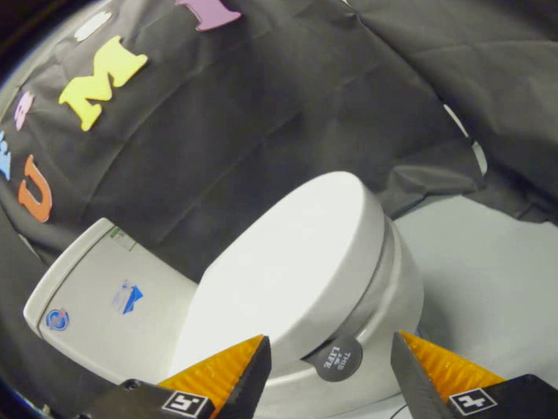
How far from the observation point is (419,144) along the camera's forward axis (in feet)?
2.67

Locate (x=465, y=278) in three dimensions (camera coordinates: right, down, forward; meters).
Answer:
(0.449, 0.188, 0.475)

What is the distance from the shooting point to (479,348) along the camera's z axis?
0.977 ft

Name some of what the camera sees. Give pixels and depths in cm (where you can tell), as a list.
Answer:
- white tank [110, 304]
- pale floor [531, 289]: 29.9 cm

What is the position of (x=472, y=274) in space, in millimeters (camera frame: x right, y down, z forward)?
(465, 175, 466)

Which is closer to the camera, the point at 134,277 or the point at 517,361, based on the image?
the point at 517,361

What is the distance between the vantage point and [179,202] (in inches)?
38.32

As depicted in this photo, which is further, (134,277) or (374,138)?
(374,138)

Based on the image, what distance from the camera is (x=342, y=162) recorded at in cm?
93.9

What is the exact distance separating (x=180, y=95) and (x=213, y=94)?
0.424 ft

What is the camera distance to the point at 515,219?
47.7cm

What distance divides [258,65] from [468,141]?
81.2 cm

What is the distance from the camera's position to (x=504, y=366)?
8.61 inches

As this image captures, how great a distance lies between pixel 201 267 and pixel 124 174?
59.8 cm

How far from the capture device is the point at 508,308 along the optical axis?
0.32 meters

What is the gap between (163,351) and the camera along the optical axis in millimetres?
382

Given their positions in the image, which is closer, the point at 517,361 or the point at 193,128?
the point at 517,361

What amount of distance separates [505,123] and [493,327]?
1.857ft
